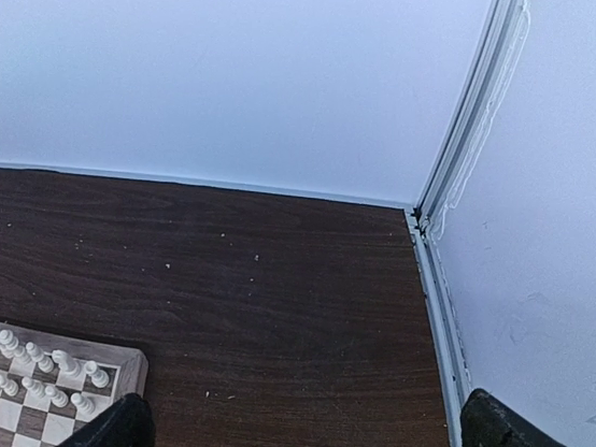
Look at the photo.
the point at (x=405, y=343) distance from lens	39.4 centimeters.
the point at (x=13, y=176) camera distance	51.3 centimeters.
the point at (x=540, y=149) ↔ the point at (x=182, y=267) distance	43.9 centimeters.
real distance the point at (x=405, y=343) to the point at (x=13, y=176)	68.0 centimeters.
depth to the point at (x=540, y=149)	33.0 centimeters.
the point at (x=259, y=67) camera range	45.5 centimeters.
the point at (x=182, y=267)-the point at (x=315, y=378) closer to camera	The point at (x=315, y=378).
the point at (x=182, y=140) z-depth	53.2 centimeters.
